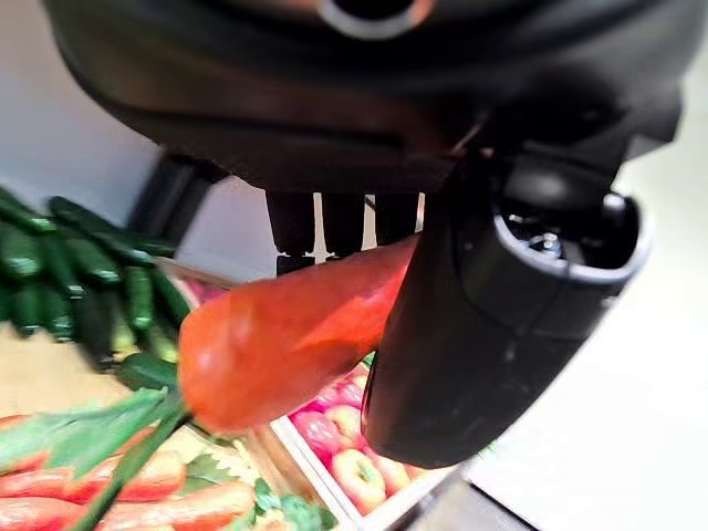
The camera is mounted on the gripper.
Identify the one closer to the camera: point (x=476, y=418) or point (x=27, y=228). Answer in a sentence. In this photo, of point (x=476, y=418) and point (x=27, y=228), the one closer to the camera is point (x=476, y=418).
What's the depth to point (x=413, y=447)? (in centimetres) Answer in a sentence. The distance between the lens and point (x=413, y=447) is 8.4 centimetres.
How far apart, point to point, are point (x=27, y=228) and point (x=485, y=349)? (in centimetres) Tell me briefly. Straight-line distance, point (x=27, y=228) to point (x=485, y=349): 55.2 centimetres.
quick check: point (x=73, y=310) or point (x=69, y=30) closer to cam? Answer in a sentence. Point (x=73, y=310) and point (x=69, y=30) differ in depth, and the closer of them is point (x=69, y=30).
